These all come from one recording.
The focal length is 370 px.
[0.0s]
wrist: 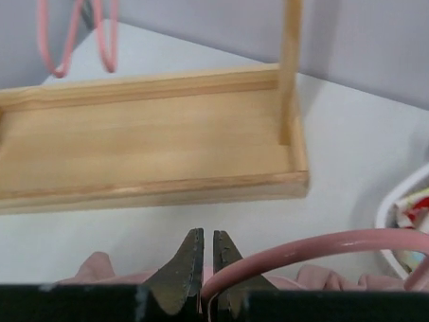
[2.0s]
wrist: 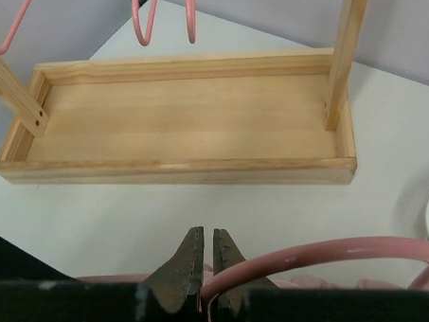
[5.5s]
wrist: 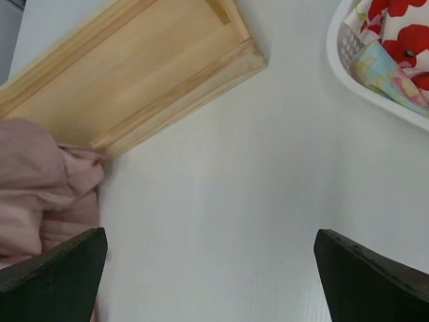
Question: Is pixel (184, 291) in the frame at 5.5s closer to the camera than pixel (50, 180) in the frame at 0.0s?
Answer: yep

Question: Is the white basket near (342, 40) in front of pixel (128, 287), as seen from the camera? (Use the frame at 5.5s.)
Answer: yep

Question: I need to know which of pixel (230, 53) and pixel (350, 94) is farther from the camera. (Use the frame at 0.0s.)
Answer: pixel (230, 53)

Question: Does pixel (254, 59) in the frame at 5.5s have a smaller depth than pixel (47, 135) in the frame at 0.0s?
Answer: yep

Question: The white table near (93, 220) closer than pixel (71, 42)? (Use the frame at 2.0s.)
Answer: yep

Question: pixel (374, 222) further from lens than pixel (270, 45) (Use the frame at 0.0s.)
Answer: nope

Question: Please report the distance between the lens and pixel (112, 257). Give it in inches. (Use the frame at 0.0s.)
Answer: about 20.9 inches

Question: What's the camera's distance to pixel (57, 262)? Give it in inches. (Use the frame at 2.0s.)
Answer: about 21.3 inches

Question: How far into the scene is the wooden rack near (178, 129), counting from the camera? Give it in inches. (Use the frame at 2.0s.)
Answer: about 25.0 inches

